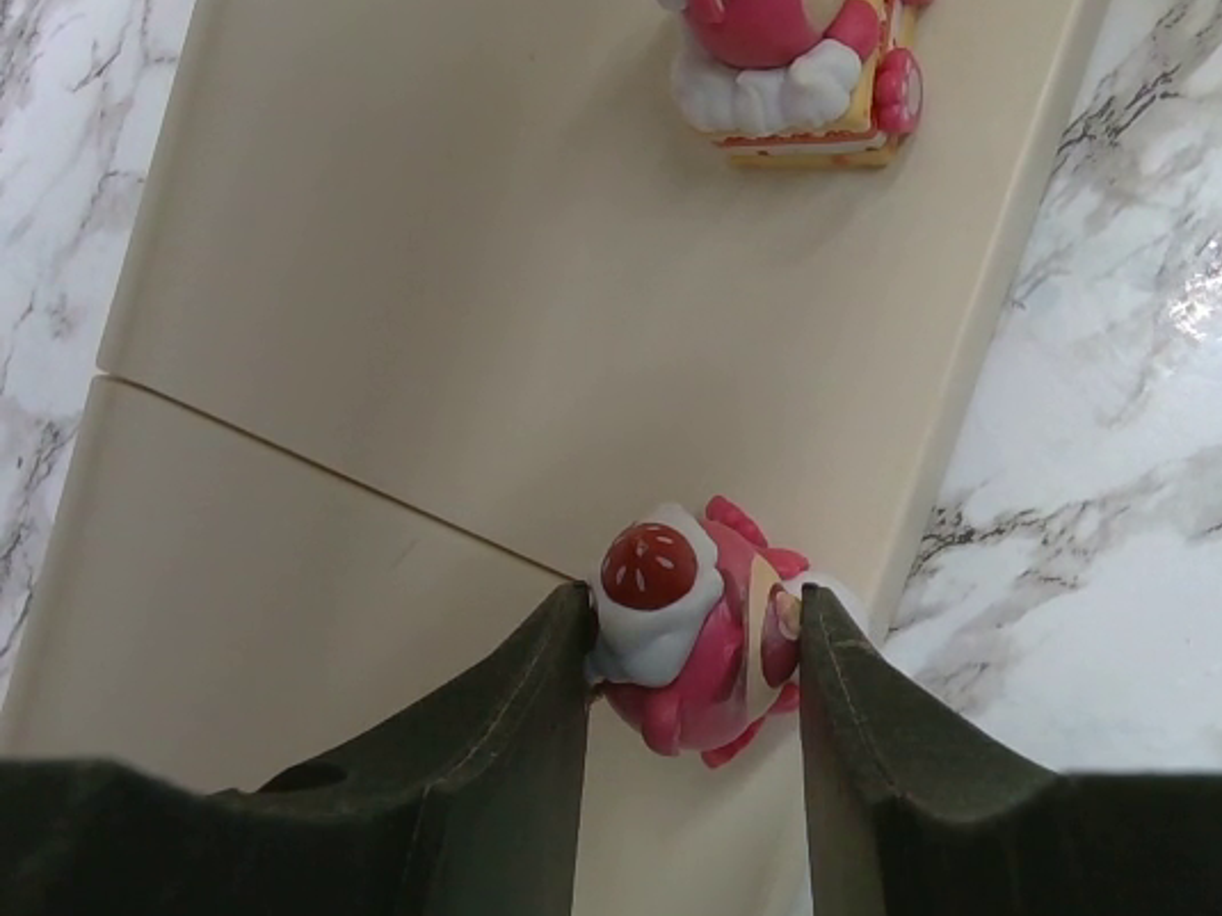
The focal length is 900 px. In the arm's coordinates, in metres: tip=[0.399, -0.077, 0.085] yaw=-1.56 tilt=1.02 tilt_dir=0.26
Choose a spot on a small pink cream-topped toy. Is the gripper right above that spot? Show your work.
Small pink cream-topped toy: at (697, 599)
Where the gripper would land: (698, 607)
Error right in the image ≈ 0.009 m
Error up in the image ≈ 0.002 m
Image right, in the arm's axes = (cos(yaw), sin(yaw)) = (cos(-1.56), sin(-1.56)) = (0.011, -1.000)
Image up, in the arm's axes = (-sin(yaw), cos(yaw)) = (1.000, 0.011)
Move = error right × image right + error up × image up = 0.009 × (0.011, -1.000) + 0.002 × (1.000, 0.011) = (0.002, -0.009) m
New position = tip + move = (0.399, -0.077) + (0.002, -0.009) = (0.401, -0.086) m
Distance to move = √(0.002² + (-0.009)²) = 0.009 m
Lined up (within 0.02 m)? 0.009 < 0.02, so yes
